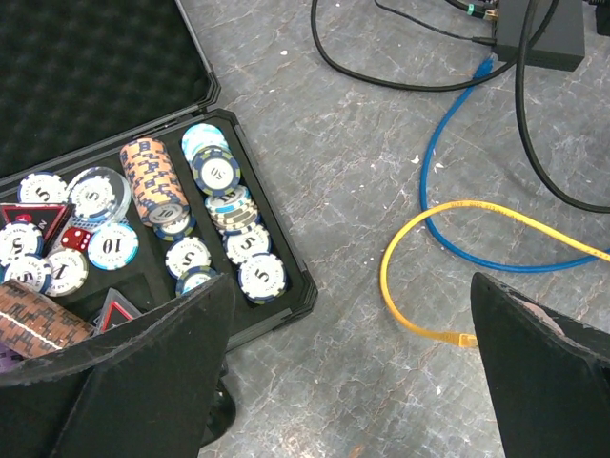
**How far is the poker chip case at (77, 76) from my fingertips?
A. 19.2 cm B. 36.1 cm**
B.

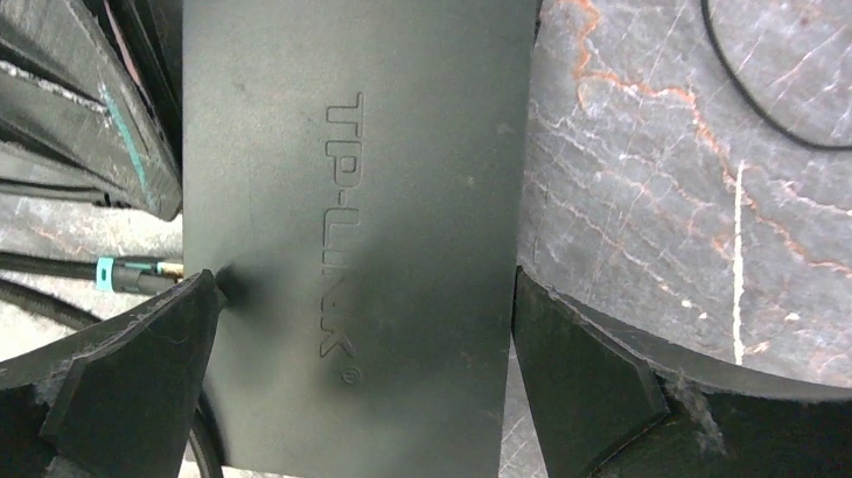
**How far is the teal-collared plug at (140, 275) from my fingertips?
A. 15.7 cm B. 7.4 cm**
B.

